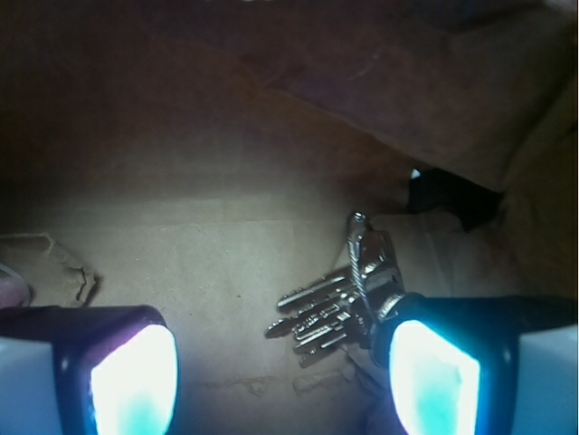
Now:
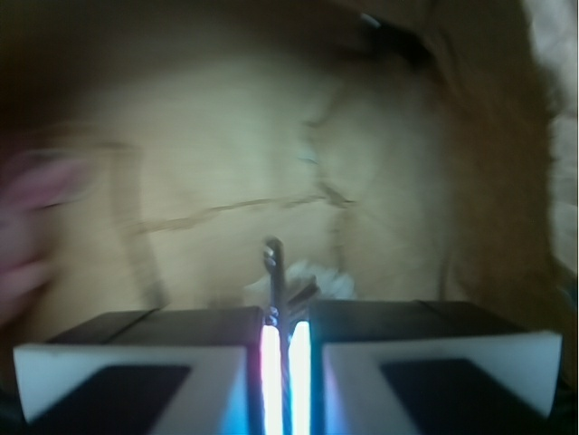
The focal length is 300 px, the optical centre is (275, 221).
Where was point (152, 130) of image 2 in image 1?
[202, 236]
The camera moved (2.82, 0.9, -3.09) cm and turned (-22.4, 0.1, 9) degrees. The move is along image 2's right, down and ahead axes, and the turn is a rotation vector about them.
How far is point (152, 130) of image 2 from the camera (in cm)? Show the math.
Match in image 1: (202, 236)
Lens distortion: small
Corrected for the turn = (202, 236) rotated by (22.4, -0.1, -9) degrees = (191, 127)
Disparity in x = 191 - 152 = 39 px
Pixels from centre = 191 - 275 = -84 px
Depth = (focal length · move right - pixels from centre · move ahead) / disparity = (300 · 2.82 - (-84) · (-3.09)) / 39 = (846 - 259.56) / 39 = 586.44 / 39 = 15.0 cm
